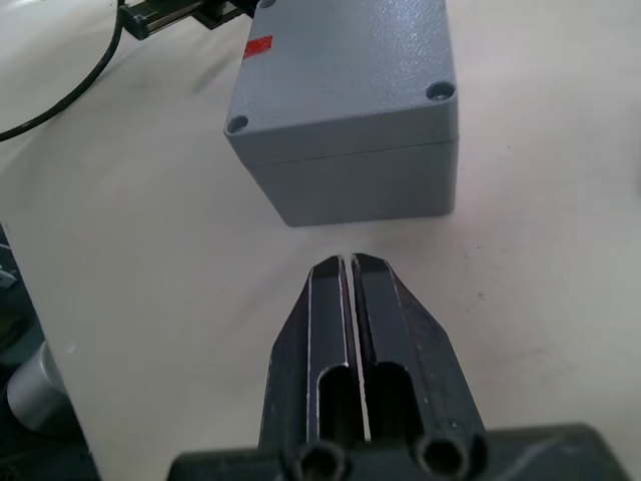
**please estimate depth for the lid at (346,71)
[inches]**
Maybe 4.5 inches.

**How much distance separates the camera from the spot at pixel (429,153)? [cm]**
That's 11.6 centimetres.

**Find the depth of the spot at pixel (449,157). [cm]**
Approximately 11.7 centimetres.

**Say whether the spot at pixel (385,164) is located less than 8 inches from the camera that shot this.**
yes

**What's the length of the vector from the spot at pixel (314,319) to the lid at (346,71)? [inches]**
I'd say 3.0 inches.

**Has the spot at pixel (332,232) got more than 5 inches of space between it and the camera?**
yes

